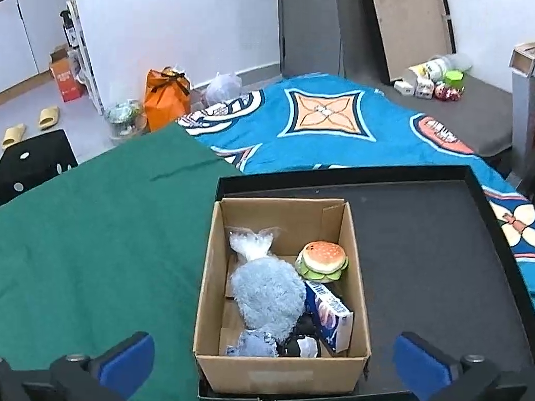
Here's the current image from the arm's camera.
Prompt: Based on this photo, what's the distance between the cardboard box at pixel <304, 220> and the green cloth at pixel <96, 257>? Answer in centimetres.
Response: The distance is about 31.1 cm.

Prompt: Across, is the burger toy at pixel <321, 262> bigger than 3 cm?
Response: Yes.

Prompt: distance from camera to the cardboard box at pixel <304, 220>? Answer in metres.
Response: Around 0.440 m.

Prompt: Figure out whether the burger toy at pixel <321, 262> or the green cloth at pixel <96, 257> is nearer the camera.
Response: It's the burger toy.

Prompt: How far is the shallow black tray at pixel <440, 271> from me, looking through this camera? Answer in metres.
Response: Approximately 0.465 m.

